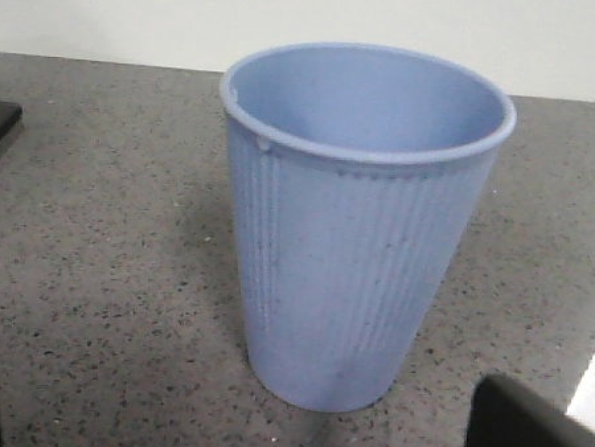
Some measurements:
(1) Please check if the pale blue ribbed cup's width goes beyond 10cm.
Solution: No
(2) So how long's the pale blue ribbed cup?
Solution: 11.1cm
